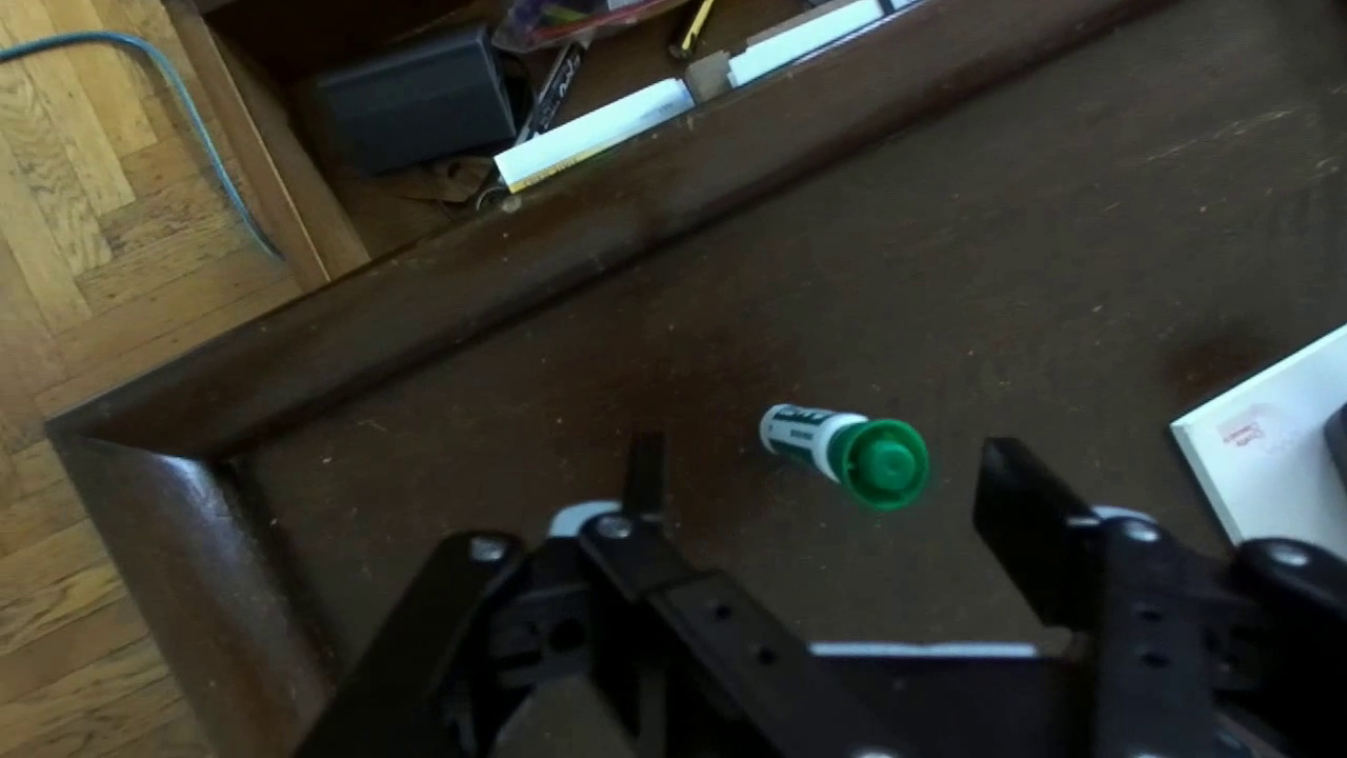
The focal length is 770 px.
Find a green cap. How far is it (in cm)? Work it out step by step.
Position in the image: (877, 449)
Edge pixels: (866, 421), (895, 508)
Apparent size = √((895 - 866)² + (508 - 421)²) = 92 px
Actual size ≈ 1.9 cm
Distance = focal length × actual size / apparent size = 770 × 1.9 / 92 = 15.9 cm
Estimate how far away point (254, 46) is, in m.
0.34
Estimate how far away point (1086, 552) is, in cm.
12.1
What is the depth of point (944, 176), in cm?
27.7
